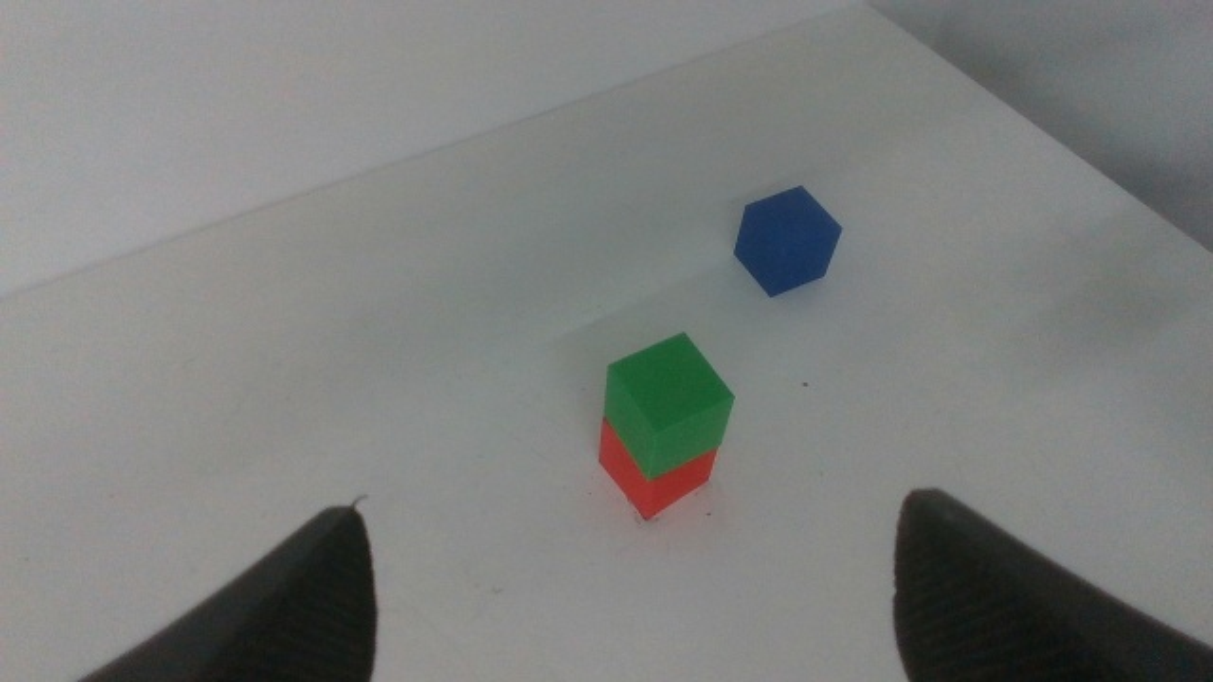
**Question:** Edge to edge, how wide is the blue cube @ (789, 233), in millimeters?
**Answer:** 68 millimeters

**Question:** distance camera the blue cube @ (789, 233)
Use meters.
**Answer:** 0.610 meters

